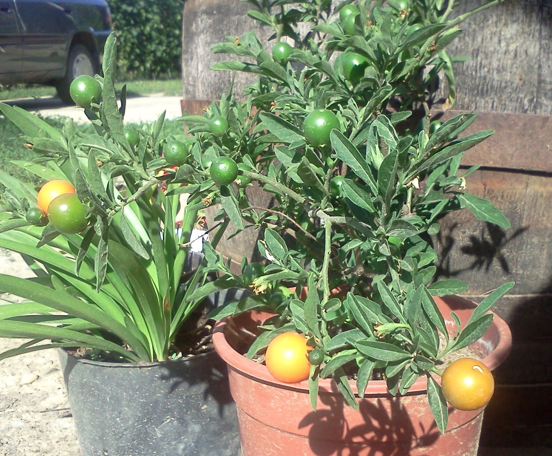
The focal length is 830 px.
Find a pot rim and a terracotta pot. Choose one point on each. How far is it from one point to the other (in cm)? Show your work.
Pot rim: pixel (374, 383), depth ≈ 38.4 cm
Terracotta pot: pixel (334, 418), depth ≈ 39.6 cm
Gap across the image ≈ 2.5 cm
Depth gap = 39.6 - 38.4 = 1.2 cm
Distance = sqrt(gap across the image^2 + depth gap^2) = sqrt(2.5^2 + 1.2^2) = 2.8 cm
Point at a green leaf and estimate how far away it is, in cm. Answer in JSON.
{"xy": [111, 96], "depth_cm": 35.6}
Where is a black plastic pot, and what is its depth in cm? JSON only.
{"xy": [152, 406], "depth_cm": 48.6}
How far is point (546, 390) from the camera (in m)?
0.514
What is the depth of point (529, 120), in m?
0.461
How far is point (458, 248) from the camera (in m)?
0.494
